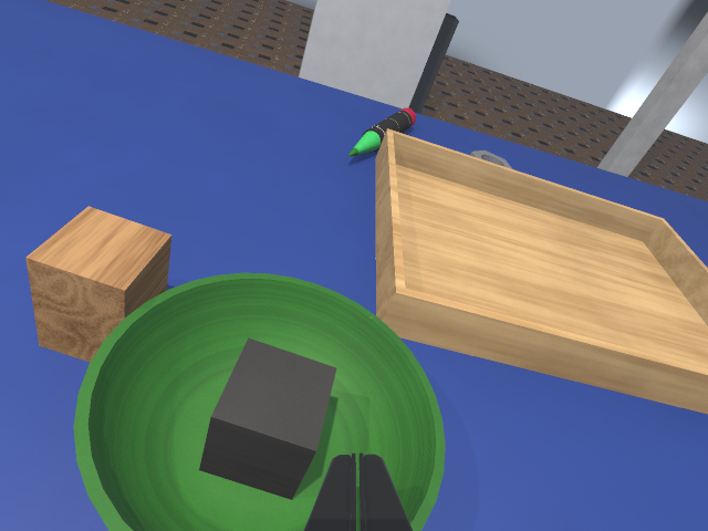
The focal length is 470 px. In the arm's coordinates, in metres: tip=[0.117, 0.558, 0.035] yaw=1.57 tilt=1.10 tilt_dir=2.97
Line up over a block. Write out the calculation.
Block: pixel (268, 419)
Where the gripper would land, going straight down: (316, 527)
Offset right in the image ≈ -0.021 m
Offset up in the image ≈ 0.014 m
Image right, in the arm's axes = (cos(yaw), sin(yaw)) = (cos(1.57), sin(1.57)) = (0.001, 1.000)
Image up, in the arm's axes = (-sin(yaw), cos(yaw)) = (-1.000, 0.001)
Move = offset right × image right + offset up × image up = -0.021 × (0.001, 1.000) + 0.014 × (-1.000, 0.001) = (-0.014, -0.021) m
Target = tip + move = (0.117, 0.558) + (-0.014, -0.021) = (0.103, 0.537) m
Distance to move = √((-0.014)² + (-0.021)²) = 0.025 m
Lined up before the move (within 0.02 m)? 0.025 ≥ 0.02, so no
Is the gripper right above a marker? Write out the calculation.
Marker: pixel (377, 132)
Where the gripper would land, going straight down: (316, 527)
Offset right in the image ≈ 0.028 m
Offset up in the image ≈ 0.273 m
Image right, in the arm's axes = (cos(yaw), sin(yaw)) = (cos(1.57), sin(1.57)) = (0.001, 1.000)
Image up, in the arm's axes = (-sin(yaw), cos(yaw)) = (-1.000, 0.001)
Move = offset right × image right + offset up × image up = 0.028 × (0.001, 1.000) + 0.273 × (-1.000, 0.001) = (-0.273, 0.028) m
Target = tip + move = (0.117, 0.558) + (-0.273, 0.028) = (-0.156, 0.586) m
Distance to move = √((-0.273)² + 0.028²) = 0.274 m
Lined up (within 0.02 m)? 0.274 ≥ 0.02, so no
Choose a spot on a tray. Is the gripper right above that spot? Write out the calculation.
Tray: pixel (537, 276)
Where the gripper would land, going straight down: (316, 527)
Offset right in the image ≈ 0.131 m
Offset up in the image ≈ 0.161 m
Image right, in the arm's axes = (cos(yaw), sin(yaw)) = (cos(1.57), sin(1.57)) = (0.001, 1.000)
Image up, in the arm's axes = (-sin(yaw), cos(yaw)) = (-1.000, 0.001)
Move = offset right × image right + offset up × image up = 0.131 × (0.001, 1.000) + 0.161 × (-1.000, 0.001) = (-0.161, 0.131) m
Target = tip + move = (0.117, 0.558) + (-0.161, 0.131) = (-0.044, 0.689) m
Distance to move = √((-0.161)² + 0.131²) = 0.208 m
Lined up (within 0.02 m)? 0.208 ≥ 0.02, so no
